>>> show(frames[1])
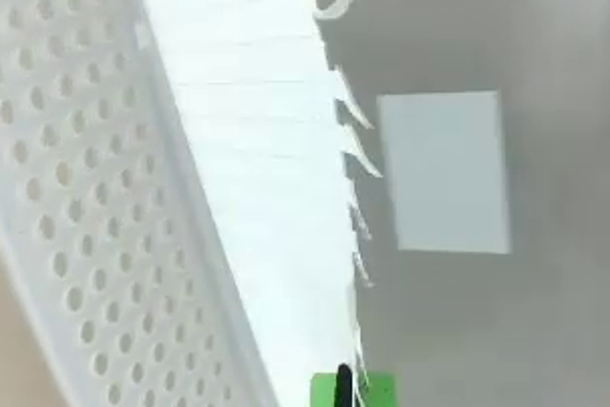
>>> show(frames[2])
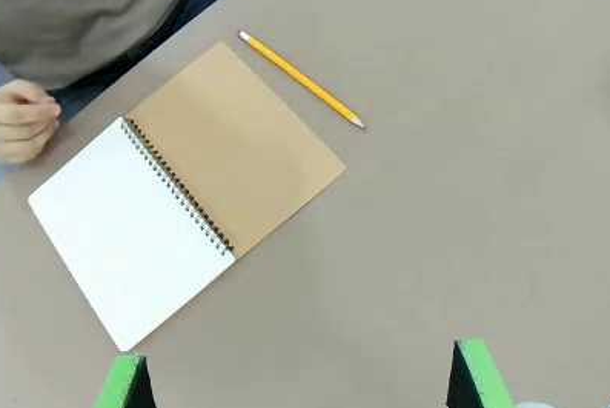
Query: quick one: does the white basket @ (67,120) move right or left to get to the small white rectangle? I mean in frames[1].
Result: right
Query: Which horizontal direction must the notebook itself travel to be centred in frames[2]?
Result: right
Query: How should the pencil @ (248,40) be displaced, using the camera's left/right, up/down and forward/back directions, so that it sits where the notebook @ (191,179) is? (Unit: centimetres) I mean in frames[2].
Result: left: 5.7 centimetres, then down: 15.1 centimetres, then back: 3.7 centimetres
